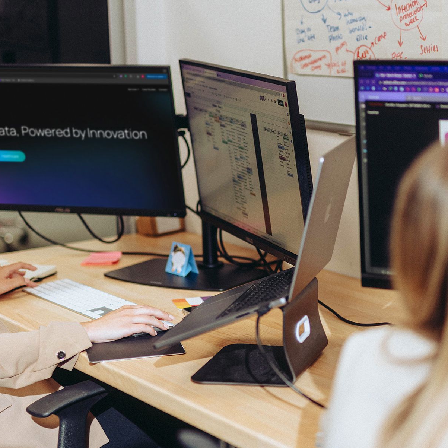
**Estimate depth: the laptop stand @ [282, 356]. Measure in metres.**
2.044 metres

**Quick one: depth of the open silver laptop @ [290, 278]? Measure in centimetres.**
207.8 centimetres

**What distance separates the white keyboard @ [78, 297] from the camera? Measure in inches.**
93.3 inches

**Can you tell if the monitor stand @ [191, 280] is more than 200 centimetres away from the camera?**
yes

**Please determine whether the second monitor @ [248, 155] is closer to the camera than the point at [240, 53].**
yes

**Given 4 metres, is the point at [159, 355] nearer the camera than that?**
yes

